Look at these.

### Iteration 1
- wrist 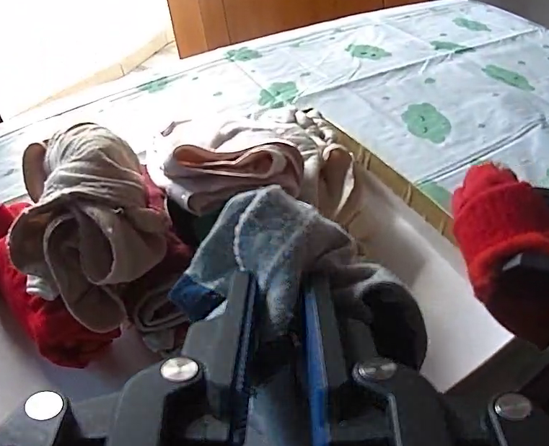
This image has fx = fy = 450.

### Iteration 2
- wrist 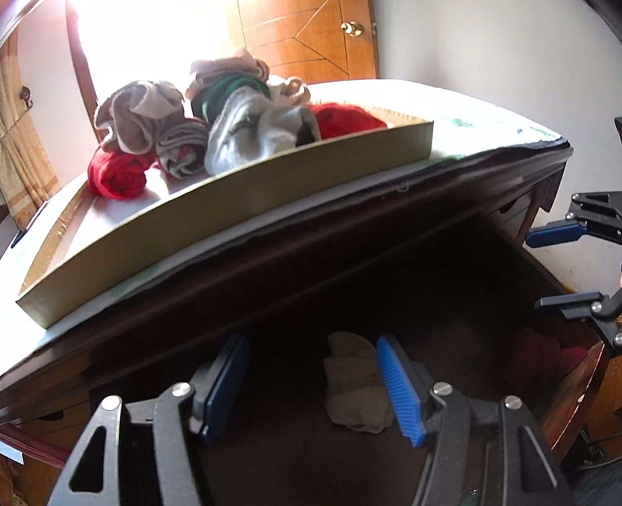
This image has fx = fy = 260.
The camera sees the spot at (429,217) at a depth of 0.16 m.
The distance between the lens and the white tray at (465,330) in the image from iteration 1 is 0.23 m.
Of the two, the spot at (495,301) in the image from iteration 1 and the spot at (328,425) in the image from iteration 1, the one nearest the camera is the spot at (328,425) in the image from iteration 1.
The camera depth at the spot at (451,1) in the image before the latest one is 0.68 m.
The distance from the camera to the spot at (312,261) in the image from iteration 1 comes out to 0.12 m.
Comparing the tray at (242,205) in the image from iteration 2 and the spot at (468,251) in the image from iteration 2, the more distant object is the spot at (468,251) in the image from iteration 2.
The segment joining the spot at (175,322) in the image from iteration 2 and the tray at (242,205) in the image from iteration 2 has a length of 0.07 m.
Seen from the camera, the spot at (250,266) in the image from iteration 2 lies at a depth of 0.12 m.
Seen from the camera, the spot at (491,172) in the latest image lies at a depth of 0.17 m.
